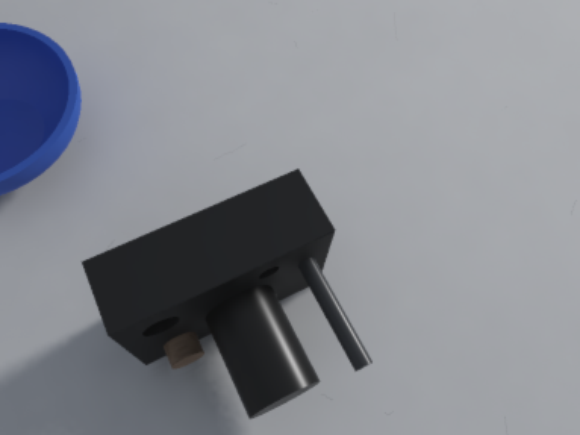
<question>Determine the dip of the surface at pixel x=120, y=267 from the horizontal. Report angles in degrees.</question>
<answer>0</answer>
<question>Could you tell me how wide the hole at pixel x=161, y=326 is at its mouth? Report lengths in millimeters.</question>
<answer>18</answer>
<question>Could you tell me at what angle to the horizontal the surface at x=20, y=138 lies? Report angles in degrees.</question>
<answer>0</answer>
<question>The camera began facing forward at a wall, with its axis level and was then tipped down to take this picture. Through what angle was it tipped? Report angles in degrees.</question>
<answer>65</answer>
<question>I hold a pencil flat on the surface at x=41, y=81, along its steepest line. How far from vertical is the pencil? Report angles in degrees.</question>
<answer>52</answer>
